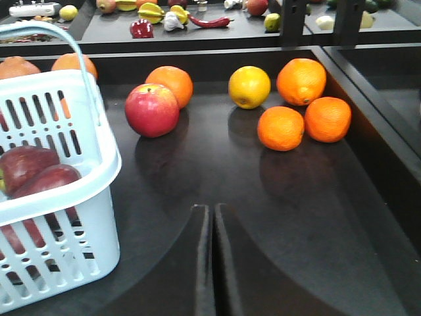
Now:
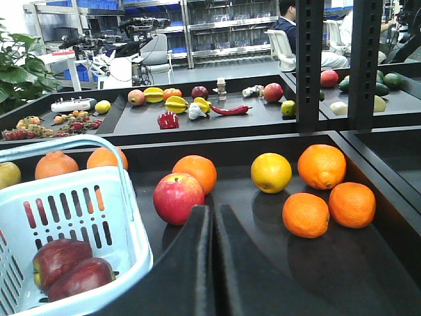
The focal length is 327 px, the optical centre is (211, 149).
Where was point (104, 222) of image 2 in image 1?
[72, 131]
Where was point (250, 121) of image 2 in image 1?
[231, 34]
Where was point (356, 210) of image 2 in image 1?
[331, 125]
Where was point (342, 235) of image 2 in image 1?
[314, 149]
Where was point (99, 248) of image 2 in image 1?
[68, 157]
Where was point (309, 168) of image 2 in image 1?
[288, 83]
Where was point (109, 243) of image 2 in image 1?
[78, 153]
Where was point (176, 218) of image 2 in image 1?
[149, 130]
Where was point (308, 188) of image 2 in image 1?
[285, 104]
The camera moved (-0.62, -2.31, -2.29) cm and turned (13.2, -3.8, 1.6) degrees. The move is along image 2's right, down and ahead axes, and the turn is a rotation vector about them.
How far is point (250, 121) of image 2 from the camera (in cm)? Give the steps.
In image 1: (231, 34)
Lens distortion: small
Corrected for the turn = (231, 34) rotated by (-13.2, 3.8, -1.6) degrees = (249, 112)
Disparity in y = 112 - 121 = -9 px, too small to triangulate
Depth ≈ 117.0 cm
